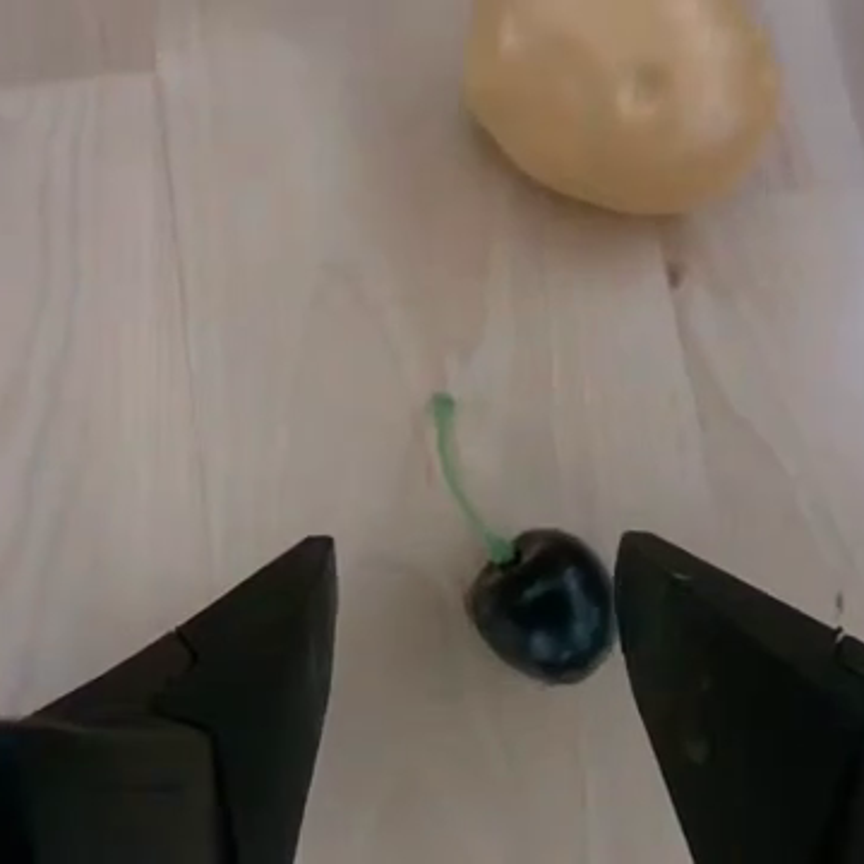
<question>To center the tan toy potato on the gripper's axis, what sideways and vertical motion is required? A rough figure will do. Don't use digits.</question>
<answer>Three centimetres to the right / seven centimetres up.</answer>
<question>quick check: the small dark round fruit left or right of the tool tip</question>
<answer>Right.</answer>
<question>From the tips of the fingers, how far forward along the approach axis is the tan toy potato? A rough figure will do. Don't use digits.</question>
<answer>Four centimetres.</answer>
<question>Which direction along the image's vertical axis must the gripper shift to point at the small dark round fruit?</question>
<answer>Down.</answer>
